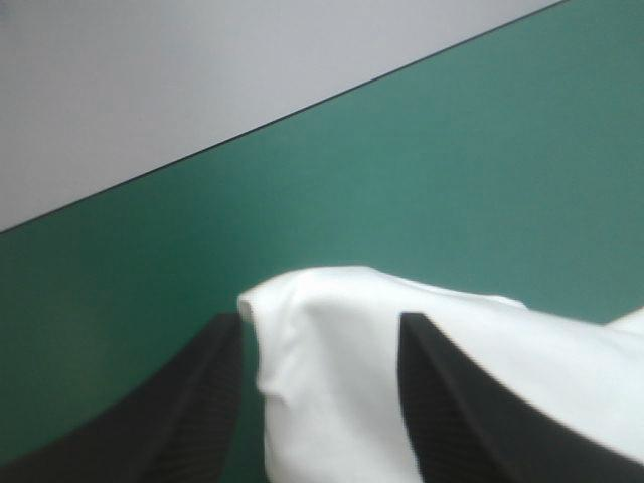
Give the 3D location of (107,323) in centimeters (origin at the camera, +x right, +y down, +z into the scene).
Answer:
(-11.3, 5.7, 26.9)

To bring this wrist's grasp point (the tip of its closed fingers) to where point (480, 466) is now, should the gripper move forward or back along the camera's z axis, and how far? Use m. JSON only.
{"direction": "back", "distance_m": 0.054}

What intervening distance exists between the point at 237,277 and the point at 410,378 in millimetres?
179

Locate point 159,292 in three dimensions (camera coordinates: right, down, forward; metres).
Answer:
(-0.087, 0.042, 0.275)

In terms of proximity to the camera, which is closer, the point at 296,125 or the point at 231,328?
the point at 231,328

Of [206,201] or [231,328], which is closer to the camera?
[231,328]

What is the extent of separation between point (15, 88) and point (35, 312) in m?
0.177

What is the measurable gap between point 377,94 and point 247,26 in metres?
0.115

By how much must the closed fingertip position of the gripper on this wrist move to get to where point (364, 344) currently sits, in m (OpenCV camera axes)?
(0.019, 0.025, 0.100)

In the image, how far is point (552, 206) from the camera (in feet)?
0.898

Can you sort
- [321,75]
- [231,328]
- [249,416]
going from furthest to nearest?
[321,75], [249,416], [231,328]

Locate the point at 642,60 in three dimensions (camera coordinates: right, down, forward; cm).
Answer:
(20.2, -9.7, 31.2)

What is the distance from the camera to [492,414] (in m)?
0.075

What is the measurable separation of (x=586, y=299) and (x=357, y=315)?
0.118 meters

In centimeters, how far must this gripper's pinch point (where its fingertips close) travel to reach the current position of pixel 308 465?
11.7

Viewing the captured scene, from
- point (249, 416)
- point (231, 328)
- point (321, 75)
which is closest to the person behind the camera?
point (231, 328)

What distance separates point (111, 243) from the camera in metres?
0.292

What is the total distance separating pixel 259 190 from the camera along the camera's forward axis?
298 millimetres

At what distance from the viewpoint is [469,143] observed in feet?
0.978

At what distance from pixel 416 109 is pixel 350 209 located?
3.22 inches

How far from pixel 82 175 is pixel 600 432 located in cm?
30.9

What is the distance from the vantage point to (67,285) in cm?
28.2

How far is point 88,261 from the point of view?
0.288 meters

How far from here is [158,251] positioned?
0.287 meters

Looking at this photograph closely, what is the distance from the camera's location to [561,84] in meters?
0.311

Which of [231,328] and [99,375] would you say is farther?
[99,375]

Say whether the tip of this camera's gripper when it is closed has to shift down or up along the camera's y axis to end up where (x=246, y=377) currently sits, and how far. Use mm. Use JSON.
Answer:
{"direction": "down", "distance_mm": 46}
